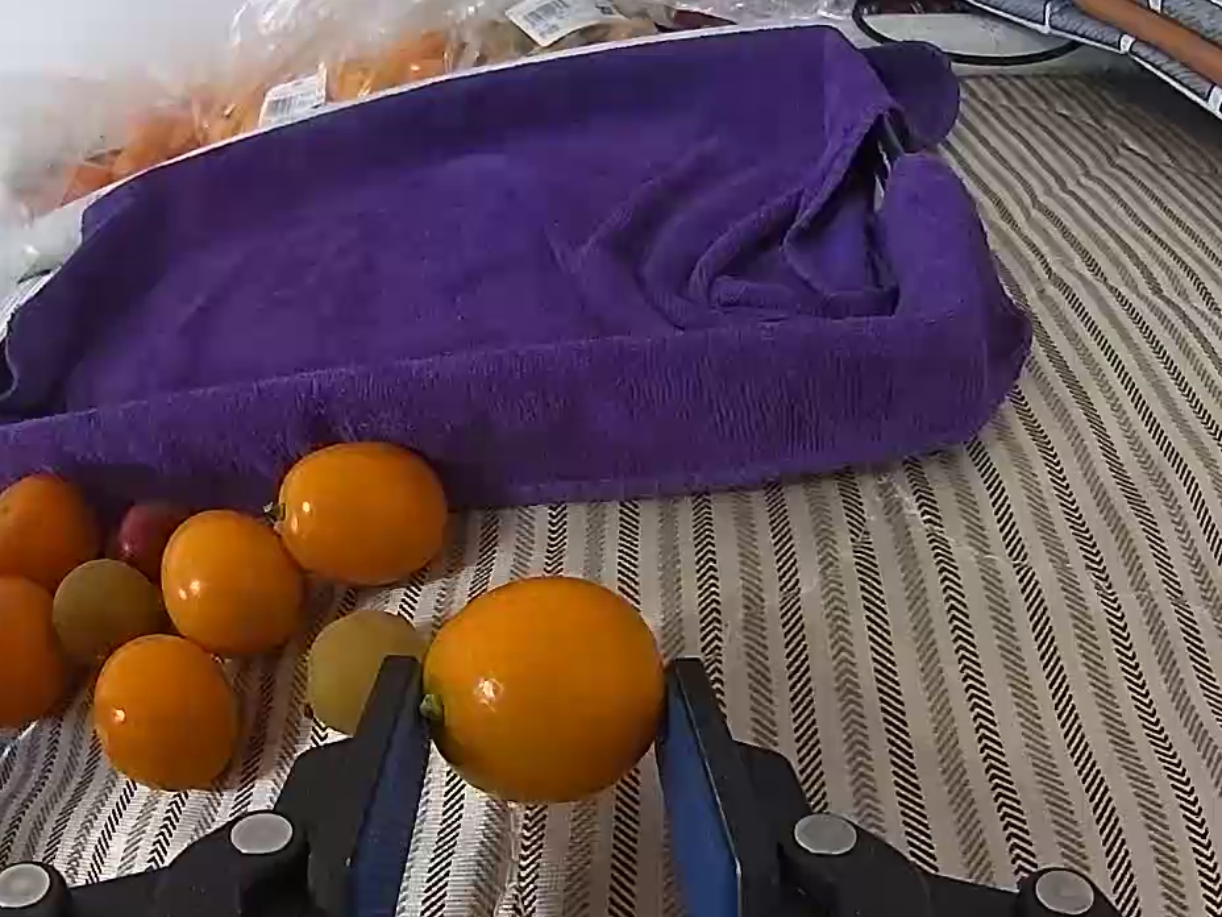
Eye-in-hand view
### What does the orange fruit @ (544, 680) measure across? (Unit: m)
0.033 m

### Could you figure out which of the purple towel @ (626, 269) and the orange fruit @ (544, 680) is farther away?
the purple towel

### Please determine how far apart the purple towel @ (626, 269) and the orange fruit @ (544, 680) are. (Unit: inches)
5.9 in

